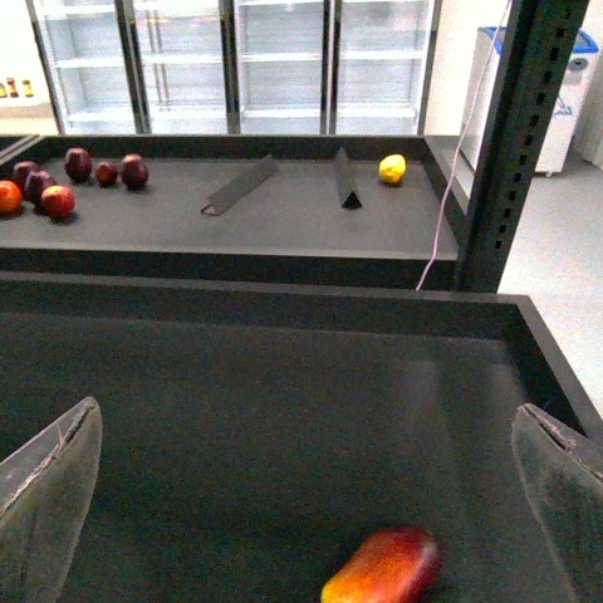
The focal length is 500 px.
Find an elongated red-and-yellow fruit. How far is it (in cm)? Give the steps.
Pixel: (383, 569)
Endpoints: (344, 564), (441, 564)
Apparent size = 441 - 344 = 97 px
True size ≈ 8.6 cm
Distance = focal length × true size / apparent size = 500 × 8.6 / 97 = 44.3 cm
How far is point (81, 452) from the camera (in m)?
0.088
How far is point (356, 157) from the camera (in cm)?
150.2
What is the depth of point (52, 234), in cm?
111.3
